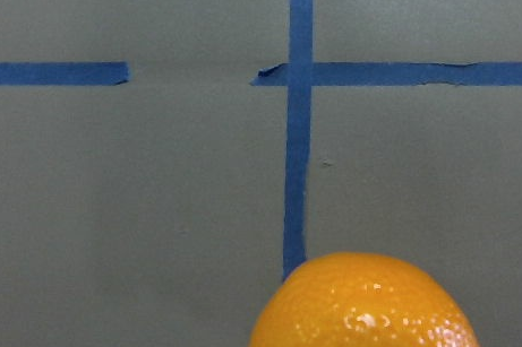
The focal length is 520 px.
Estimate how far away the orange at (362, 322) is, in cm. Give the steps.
Actual size ≈ 6.9 cm
Opposite edges: (256, 322), (468, 322)
Size in the image = 468 - 256 = 212 px
Depth = focal length * actual size / size in the image = 520 * 6.9 / 212 = 16.9 cm
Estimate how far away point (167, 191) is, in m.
0.214
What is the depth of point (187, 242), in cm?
21.0
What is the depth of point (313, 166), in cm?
21.4
